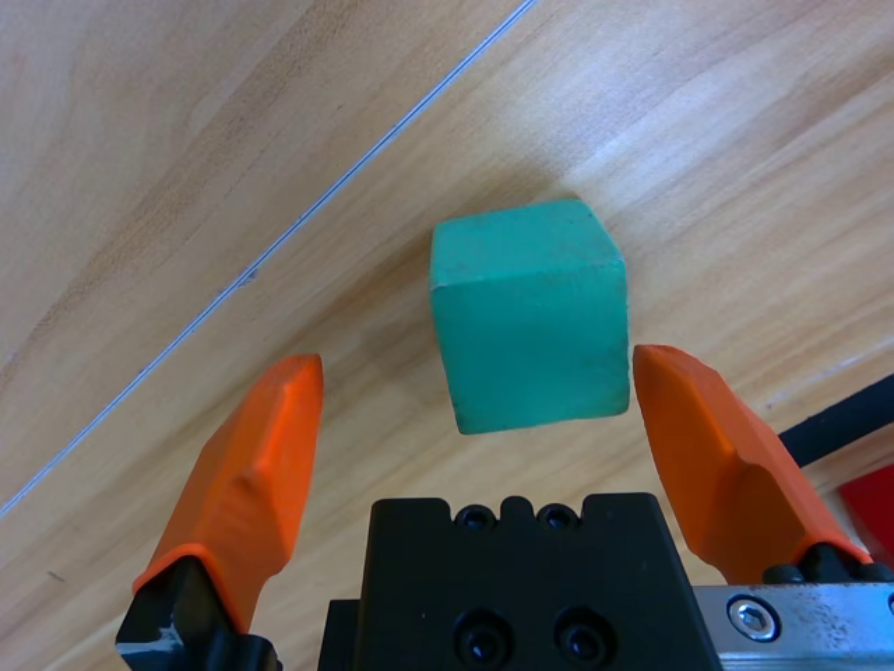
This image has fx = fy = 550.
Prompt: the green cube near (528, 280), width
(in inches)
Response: The green cube near (528, 280): about 1.5 in.

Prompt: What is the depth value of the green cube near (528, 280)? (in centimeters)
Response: 10.9 cm.

